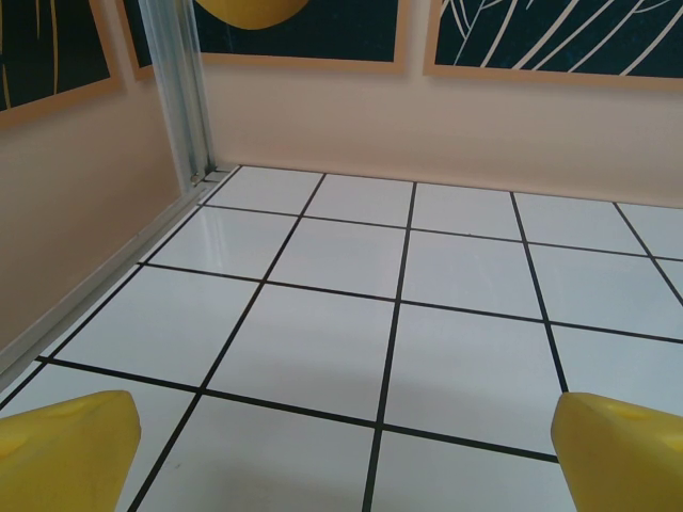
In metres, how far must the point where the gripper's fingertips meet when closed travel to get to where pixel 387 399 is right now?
0.145

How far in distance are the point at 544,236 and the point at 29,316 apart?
16.55 inches

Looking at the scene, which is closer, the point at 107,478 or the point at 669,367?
the point at 107,478

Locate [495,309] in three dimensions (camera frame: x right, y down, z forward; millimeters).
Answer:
(108, 36, 291)

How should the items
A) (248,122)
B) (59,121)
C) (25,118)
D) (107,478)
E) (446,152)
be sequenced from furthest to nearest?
(248,122), (446,152), (59,121), (25,118), (107,478)

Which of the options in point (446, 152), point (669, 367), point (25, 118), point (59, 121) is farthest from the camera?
point (446, 152)

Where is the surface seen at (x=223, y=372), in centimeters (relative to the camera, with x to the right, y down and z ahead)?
(-6.7, 6.6, 24.4)

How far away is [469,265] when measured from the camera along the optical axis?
333 mm

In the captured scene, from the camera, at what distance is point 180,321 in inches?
10.95

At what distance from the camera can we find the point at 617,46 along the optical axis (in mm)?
384

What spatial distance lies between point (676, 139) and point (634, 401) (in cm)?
31.9

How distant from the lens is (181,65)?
18.03 inches

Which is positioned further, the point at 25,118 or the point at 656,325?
the point at 25,118

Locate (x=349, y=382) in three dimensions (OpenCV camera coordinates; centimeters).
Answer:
(0.6, 7.0, 23.9)

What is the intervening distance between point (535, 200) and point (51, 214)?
0.439 m

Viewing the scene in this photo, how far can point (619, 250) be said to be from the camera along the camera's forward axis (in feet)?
1.155

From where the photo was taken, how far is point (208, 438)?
210 millimetres

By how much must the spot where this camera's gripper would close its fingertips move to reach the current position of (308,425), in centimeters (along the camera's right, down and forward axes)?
(-1.7, 5.2, 12.3)

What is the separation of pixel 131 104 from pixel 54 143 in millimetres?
106

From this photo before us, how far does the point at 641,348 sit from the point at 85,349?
0.345 m

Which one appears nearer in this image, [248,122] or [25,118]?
[25,118]

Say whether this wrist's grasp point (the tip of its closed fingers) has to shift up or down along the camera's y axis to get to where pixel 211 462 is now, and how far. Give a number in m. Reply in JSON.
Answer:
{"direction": "down", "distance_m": 0.063}

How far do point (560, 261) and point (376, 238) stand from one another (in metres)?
0.151

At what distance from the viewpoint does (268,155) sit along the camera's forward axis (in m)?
0.518

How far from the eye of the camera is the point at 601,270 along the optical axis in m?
0.329

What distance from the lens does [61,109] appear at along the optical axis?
340 millimetres

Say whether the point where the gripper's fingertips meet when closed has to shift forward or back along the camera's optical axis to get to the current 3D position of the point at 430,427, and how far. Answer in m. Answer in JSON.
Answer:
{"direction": "forward", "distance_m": 0.122}
